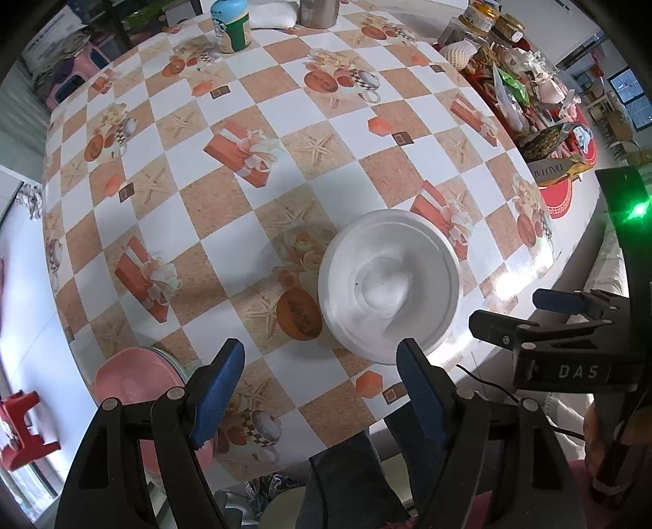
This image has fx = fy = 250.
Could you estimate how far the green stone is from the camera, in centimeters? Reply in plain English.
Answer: I can't spot any green stone.
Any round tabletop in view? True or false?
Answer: True.
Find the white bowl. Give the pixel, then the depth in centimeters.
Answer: (388, 285), 24.2 cm
